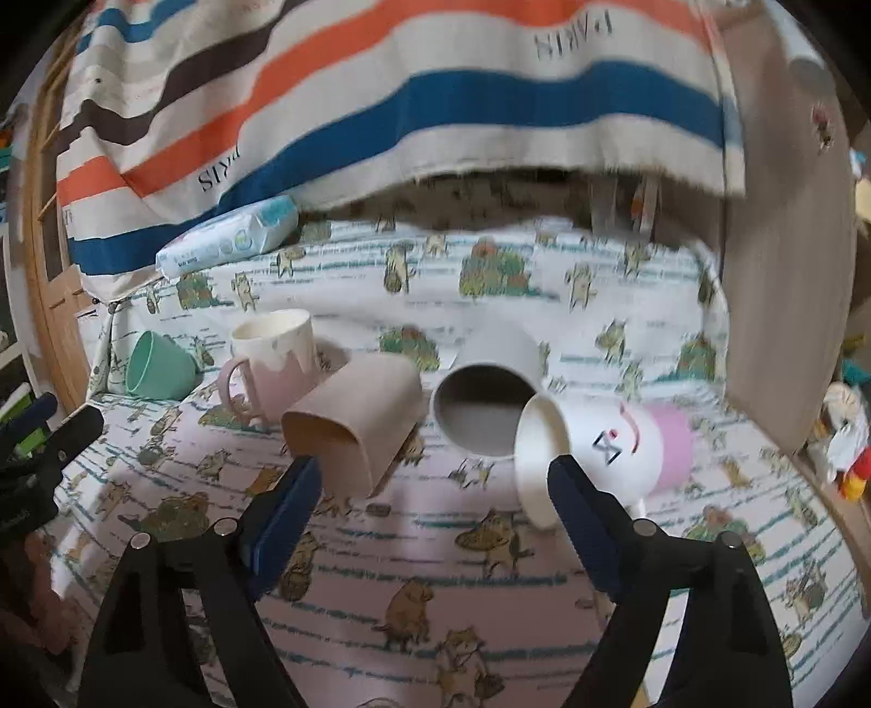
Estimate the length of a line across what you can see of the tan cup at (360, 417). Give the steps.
Real size ≈ 7.3 cm
Opposite edges: (326, 380), (396, 455)
Size in pixels = sqrt((396 - 326)^2 + (455 - 380)^2) = 103 px
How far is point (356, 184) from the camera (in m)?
0.354
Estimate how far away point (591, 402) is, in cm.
17.1
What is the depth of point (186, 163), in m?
0.330
